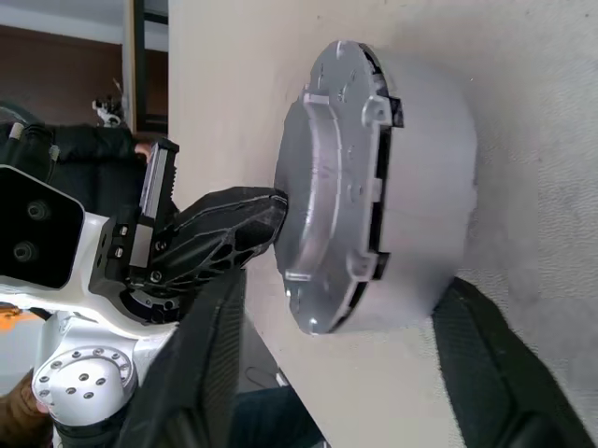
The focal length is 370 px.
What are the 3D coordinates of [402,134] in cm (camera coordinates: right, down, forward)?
(2.2, -1.7, 7.5)

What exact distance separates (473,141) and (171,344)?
78mm

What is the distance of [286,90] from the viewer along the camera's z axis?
208 millimetres

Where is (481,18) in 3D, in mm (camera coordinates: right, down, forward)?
(52, -57, 102)

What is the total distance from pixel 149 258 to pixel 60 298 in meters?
0.04

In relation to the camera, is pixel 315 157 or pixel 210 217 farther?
pixel 210 217

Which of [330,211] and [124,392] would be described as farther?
[124,392]

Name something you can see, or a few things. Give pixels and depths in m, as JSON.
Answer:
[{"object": "grey-walled motor housing", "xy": [425, 187], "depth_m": 0.076}]

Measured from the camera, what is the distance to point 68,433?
24.9 centimetres

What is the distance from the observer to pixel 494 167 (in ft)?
0.33

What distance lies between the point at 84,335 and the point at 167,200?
0.12m

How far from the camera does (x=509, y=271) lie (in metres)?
0.10

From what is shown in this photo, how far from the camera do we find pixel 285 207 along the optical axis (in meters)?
0.11

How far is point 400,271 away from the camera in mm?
80

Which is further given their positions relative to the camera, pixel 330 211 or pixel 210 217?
pixel 210 217

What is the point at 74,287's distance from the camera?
6.27 inches

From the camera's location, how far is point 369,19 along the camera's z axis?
14.3 cm

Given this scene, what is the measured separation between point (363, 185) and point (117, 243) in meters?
0.11
